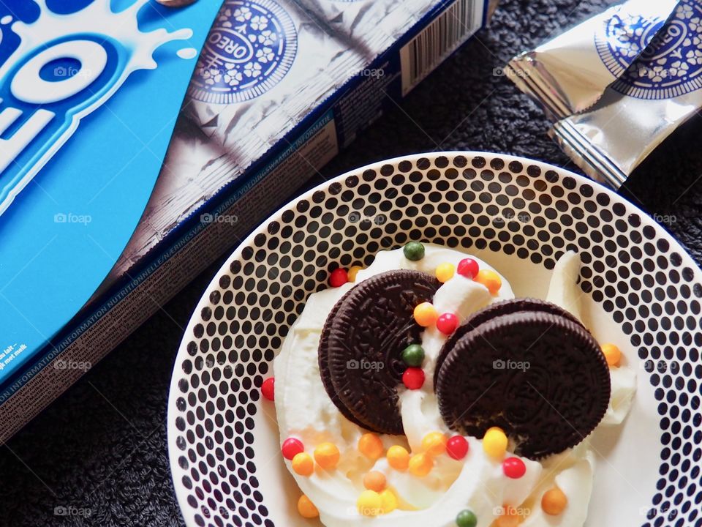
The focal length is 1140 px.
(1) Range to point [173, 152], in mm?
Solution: 338mm
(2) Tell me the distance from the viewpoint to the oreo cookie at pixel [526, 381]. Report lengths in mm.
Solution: 293mm
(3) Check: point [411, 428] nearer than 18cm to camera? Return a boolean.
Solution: false
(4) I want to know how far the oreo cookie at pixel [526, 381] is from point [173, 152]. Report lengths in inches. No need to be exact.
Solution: 5in
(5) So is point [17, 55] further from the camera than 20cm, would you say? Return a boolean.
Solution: true
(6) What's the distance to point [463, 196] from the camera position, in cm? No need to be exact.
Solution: 33cm
